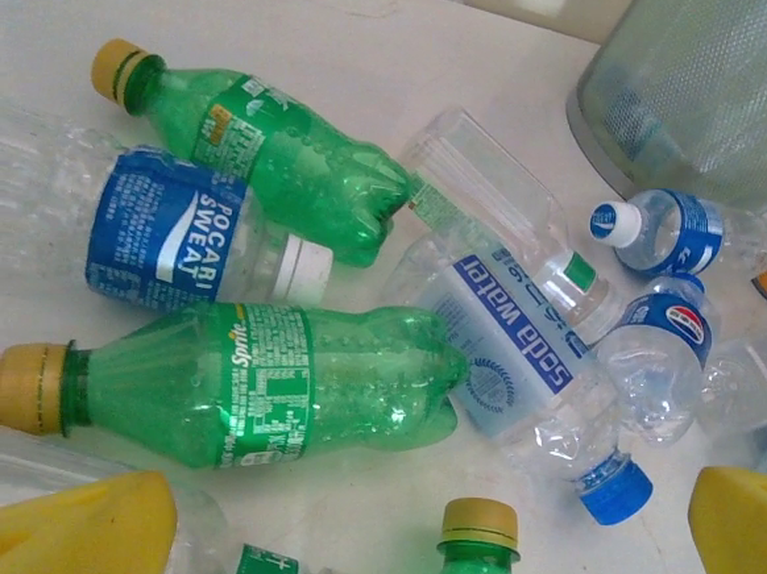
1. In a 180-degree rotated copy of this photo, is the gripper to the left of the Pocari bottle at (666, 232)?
no
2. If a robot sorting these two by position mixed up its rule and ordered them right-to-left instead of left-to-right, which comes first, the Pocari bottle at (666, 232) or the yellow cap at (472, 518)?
the Pocari bottle
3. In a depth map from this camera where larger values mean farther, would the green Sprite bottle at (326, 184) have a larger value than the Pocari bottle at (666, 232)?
no
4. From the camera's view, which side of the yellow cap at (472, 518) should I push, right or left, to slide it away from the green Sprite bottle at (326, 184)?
left
